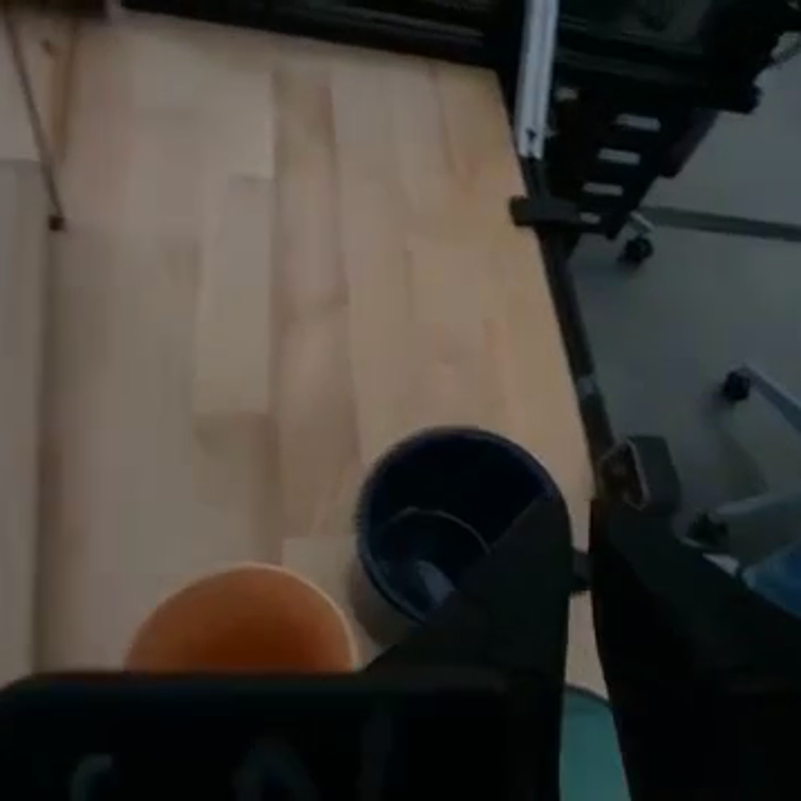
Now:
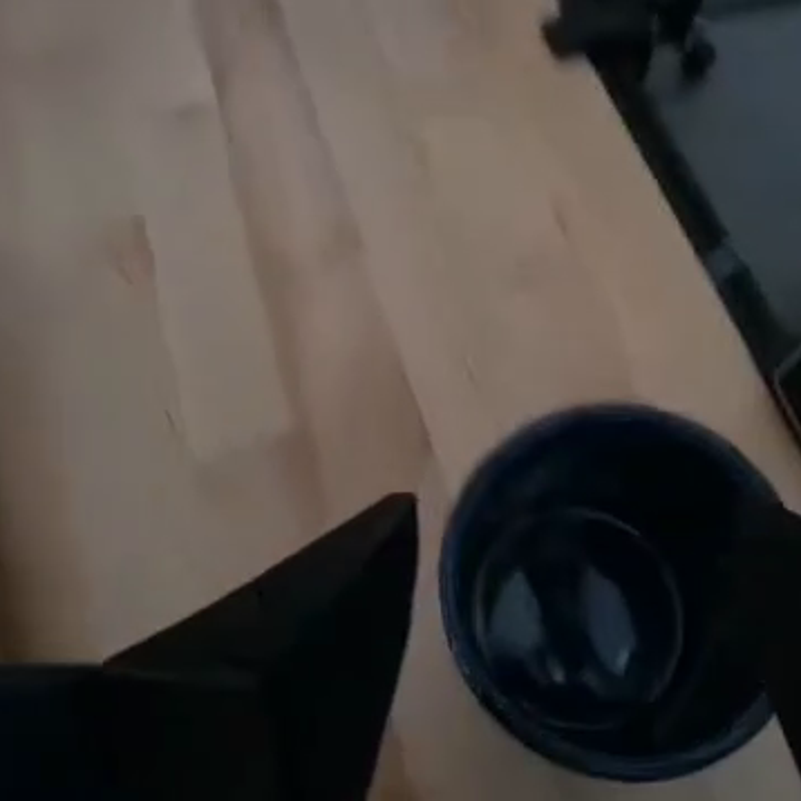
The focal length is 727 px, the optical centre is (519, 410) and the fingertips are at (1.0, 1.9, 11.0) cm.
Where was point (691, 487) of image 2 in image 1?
[520, 500]
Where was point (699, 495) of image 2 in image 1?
[523, 506]
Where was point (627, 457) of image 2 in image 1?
[485, 473]
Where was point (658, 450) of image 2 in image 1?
[503, 470]
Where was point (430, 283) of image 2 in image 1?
[388, 345]
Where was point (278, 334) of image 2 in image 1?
[274, 349]
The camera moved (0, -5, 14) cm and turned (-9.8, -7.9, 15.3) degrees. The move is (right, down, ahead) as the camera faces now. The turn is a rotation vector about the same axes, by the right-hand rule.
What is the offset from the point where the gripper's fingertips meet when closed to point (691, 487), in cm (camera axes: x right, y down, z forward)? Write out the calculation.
Match in image 1: (520, 500)
Lens distortion: small
Without the rotation = (520, 500) rotated by (9.8, 7.9, -15.3) degrees = (627, 360)
Shift in y = 360 - 487 = -127 px
Pixels from centre = 360 - 410 = -50 px
Depth = (focal length · move down - pixels from centre · move ahead) / shift = (727 · (-5) - (-50) · 14) / (-127) = (-3635 - (-700)) / (-127) = -2935 / (-127) = 23.1 cm
Right of the camera = (x - centre x) · depth / focal length = (691 - 519) · 23.1 / 727 = 5.5 cm
Down from the camera = (y - centre y) · depth / focal length = (487 - 410) · 23.1 / 727 = 2.4 cm
From the fingertips = (right, down, depth) - fingertips = (5.5, 2.4, 23.1) - (1.0, 1.9, 11.0) = (4.5, 0.5, 12.1) cm
Between the fingers? no
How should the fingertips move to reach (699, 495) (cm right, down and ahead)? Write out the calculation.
Match in image 1: (523, 506)
Lens distortion: small
Without the rotation = (523, 506) rotated by (9.8, 7.9, -15.3) degrees = (631, 365)
Shift in y = 365 - 495 = -130 px
Pixels from centre = 365 - 410 = -45 px
Depth = (focal length · move down - pixels from centre · move ahead) / shift = (727 · (-5) - (-45) · 14) / (-130) = (-3635 - (-630)) / (-130) = -3005 / (-130) = 23.1 cm
Right of the camera = (x - centre x) · depth / focal length = (699 - 519) · 23.1 / 727 = 5.7 cm
Down from the camera = (y - centre y) · depth / focal length = (495 - 410) · 23.1 / 727 = 2.7 cm
From the fingertips = (right, down, depth) - fingertips = (5.7, 2.7, 23.1) - (1.0, 1.9, 11.0) = (4.7, 0.8, 12.1) cm
Between the fingers? no
